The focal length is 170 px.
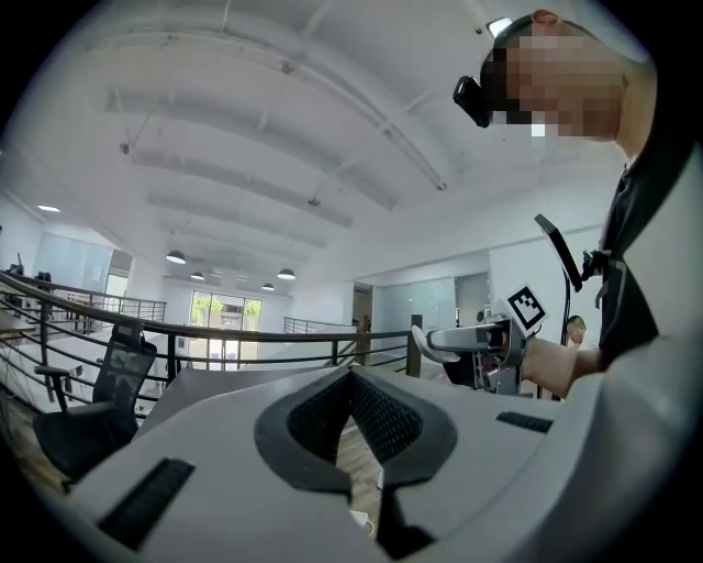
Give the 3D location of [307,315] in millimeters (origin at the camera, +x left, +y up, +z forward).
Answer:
(1829, -1327, 6547)

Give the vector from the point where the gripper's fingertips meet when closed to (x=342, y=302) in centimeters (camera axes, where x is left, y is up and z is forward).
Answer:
(30.7, -57.5, 493.8)

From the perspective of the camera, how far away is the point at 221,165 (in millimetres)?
2471

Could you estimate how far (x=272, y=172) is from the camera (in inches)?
112.23

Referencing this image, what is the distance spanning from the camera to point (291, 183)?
125.63 inches

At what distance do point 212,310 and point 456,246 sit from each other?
29.688ft

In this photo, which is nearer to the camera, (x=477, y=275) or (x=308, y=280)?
(x=477, y=275)

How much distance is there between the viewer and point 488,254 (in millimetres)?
2206

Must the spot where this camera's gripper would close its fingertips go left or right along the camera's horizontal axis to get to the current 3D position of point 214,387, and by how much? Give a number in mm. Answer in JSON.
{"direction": "left", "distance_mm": 839}

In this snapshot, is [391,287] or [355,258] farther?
[391,287]

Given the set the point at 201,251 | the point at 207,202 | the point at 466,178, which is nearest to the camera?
the point at 466,178

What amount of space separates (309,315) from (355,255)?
3.337m

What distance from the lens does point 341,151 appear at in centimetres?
235.2

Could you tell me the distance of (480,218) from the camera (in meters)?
2.145

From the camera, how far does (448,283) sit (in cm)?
433.3

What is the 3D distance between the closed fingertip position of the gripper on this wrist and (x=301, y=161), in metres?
3.162

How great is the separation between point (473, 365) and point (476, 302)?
4.716 meters

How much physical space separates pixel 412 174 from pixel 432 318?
378.7cm

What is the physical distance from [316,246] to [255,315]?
4.571 m

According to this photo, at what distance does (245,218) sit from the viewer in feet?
14.174

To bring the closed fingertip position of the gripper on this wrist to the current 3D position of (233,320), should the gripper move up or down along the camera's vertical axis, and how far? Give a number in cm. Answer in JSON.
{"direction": "down", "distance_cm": 171.2}

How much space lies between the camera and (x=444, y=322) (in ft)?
13.814

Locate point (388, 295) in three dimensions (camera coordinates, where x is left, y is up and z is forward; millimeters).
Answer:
(-1315, -459, 5877)

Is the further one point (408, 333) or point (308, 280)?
point (308, 280)

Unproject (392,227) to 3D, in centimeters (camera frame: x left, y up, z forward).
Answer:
(-93.0, 126.8, 360.6)

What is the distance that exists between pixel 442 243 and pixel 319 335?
2.486 m

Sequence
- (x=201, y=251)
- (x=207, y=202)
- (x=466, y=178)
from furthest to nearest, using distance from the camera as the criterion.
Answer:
(x=201, y=251) → (x=207, y=202) → (x=466, y=178)
